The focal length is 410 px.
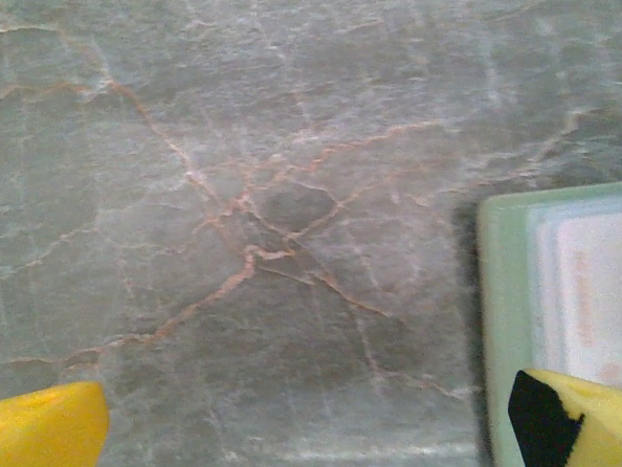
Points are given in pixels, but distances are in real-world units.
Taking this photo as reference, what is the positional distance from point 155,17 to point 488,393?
15.1 cm

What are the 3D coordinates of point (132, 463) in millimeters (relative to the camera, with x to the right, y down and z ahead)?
(-54, 69, 121)

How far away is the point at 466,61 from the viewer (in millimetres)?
125

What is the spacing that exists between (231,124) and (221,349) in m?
0.067

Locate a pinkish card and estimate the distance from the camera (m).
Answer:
(600, 290), 0.128 m

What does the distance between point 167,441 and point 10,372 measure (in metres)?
0.051

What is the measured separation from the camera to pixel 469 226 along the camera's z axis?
0.125m

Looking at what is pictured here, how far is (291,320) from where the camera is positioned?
0.123m

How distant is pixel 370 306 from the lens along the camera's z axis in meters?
0.124

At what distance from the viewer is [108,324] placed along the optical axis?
120mm

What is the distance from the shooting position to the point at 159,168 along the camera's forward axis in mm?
120

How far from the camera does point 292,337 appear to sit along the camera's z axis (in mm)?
123

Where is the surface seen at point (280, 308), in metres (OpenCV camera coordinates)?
(-0.009, 0.022, 0.123)

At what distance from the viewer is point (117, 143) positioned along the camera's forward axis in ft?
0.392
